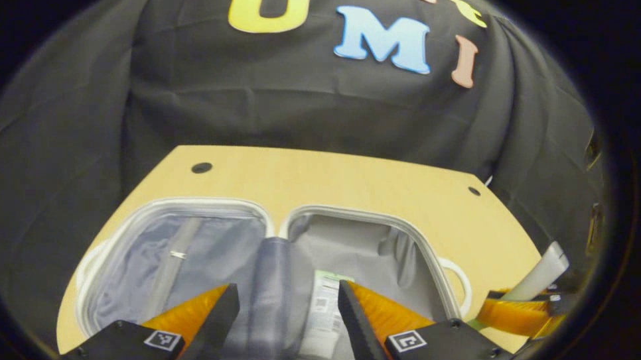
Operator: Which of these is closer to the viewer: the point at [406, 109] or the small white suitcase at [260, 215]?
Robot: The small white suitcase at [260, 215].
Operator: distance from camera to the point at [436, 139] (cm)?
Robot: 94.8 centimetres.
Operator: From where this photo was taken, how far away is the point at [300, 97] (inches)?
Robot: 32.6 inches.
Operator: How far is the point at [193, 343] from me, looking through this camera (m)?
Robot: 0.052 metres.
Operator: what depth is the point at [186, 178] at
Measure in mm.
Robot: 465 millimetres.
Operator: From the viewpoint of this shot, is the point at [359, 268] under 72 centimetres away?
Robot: Yes.
